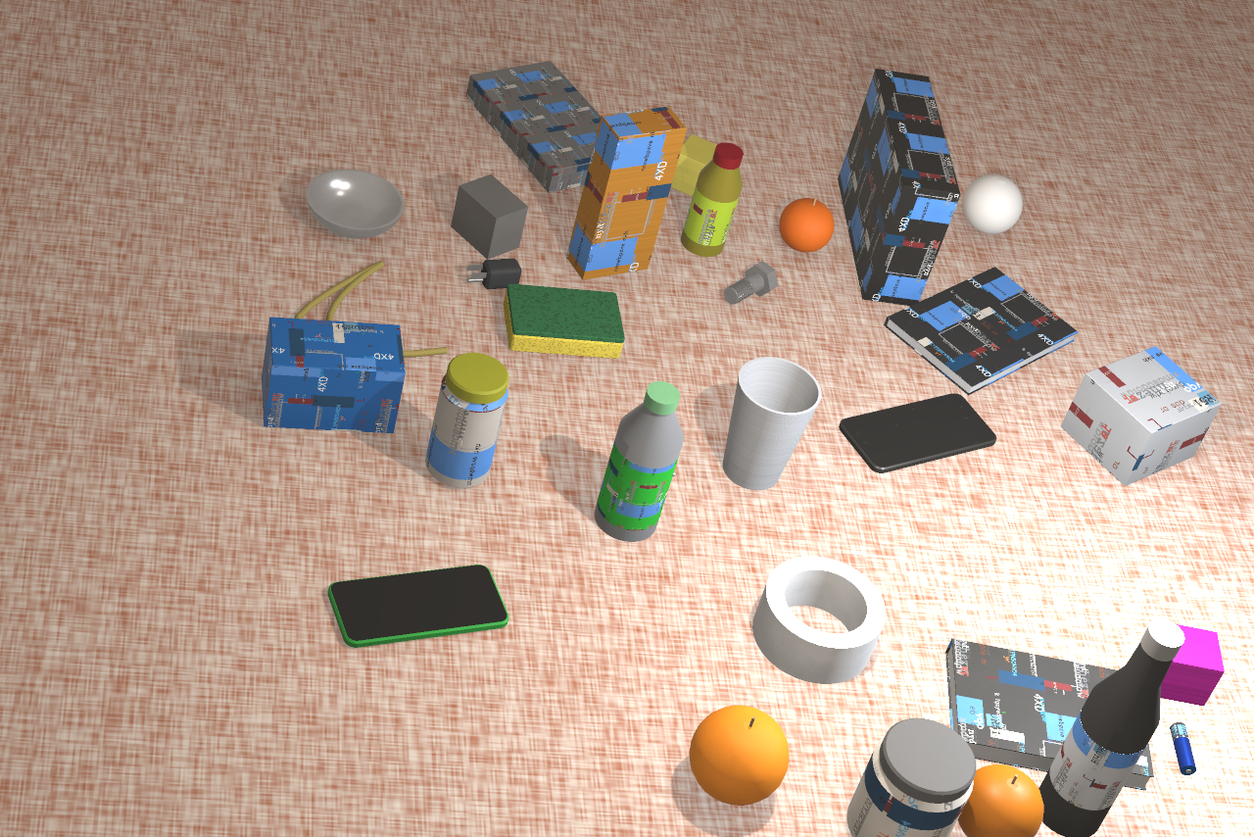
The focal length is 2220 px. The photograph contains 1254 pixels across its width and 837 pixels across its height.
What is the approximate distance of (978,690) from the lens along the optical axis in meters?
1.969

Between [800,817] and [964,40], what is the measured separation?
1.316 m

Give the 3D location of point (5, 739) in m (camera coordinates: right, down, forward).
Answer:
(-0.485, 0.251, 1.734)

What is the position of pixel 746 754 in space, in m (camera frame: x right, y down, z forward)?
(0.096, 0.271, 1.792)

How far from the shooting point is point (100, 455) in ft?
6.494

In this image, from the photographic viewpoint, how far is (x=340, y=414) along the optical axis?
2.052 metres

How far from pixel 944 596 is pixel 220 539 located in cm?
67.0

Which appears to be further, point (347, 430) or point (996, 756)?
point (347, 430)

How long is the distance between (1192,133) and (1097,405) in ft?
2.238

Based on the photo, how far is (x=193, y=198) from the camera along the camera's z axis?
7.457ft

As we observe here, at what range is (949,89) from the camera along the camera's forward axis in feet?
9.000

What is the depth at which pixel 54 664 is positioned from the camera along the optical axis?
1797mm

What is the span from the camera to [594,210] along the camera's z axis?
7.416ft

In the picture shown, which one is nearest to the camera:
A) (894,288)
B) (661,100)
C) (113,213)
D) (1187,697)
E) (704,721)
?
(704,721)

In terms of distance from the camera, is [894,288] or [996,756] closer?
[996,756]

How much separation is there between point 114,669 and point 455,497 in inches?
14.60

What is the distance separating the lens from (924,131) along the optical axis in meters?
2.371
